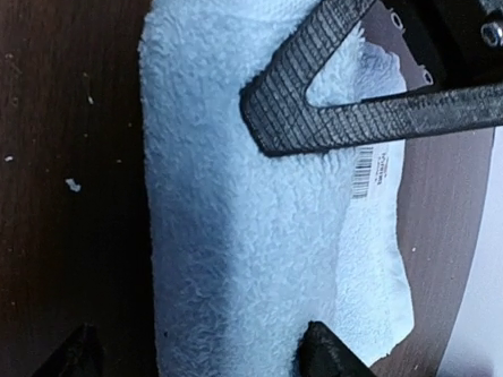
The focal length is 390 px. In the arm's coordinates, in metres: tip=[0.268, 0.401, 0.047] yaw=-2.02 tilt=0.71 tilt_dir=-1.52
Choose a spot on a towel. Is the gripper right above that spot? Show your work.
Towel: at (264, 248)
Where the gripper would land: (201, 345)
Offset right in the image ≈ 0.009 m
Offset up in the image ≈ 0.030 m
Image right, in the arm's axes = (cos(yaw), sin(yaw)) = (cos(-2.02), sin(-2.02)) = (-0.434, -0.901)
Image up, in the arm's axes = (-sin(yaw), cos(yaw)) = (0.901, -0.434)
Move = offset right × image right + offset up × image up = 0.009 × (-0.434, -0.901) + 0.030 × (0.901, -0.434) = (0.023, -0.021) m
Target = tip + move = (0.268, 0.401) + (0.023, -0.021) = (0.291, 0.380) m
Distance to move = √(0.023² + (-0.021)²) = 0.031 m
Lined up (within 0.02 m)? 0.031 ≥ 0.02, so no
